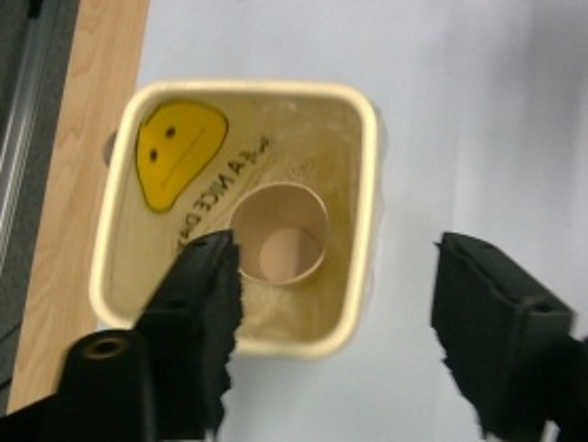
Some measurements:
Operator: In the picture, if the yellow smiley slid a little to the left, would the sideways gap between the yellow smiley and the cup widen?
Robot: yes
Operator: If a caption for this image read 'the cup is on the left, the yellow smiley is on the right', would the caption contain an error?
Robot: yes
